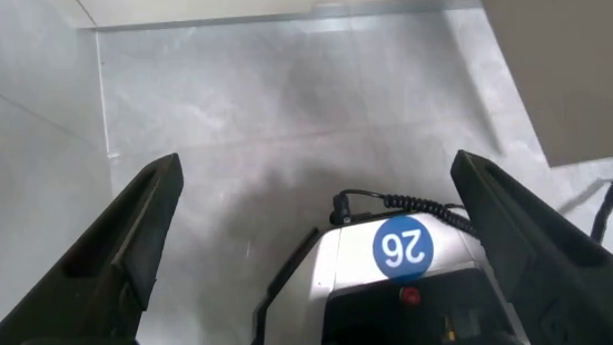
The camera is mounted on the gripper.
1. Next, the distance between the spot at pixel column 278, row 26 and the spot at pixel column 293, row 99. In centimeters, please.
Approx. 17.5 cm
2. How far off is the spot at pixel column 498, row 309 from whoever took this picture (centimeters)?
Approx. 55.6 cm
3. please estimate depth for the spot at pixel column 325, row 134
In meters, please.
Approx. 0.819 m
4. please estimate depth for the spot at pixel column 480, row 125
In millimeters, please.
Approx. 905 mm
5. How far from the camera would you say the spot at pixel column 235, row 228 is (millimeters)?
Approx. 751 mm
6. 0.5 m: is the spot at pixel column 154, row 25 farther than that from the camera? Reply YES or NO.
YES
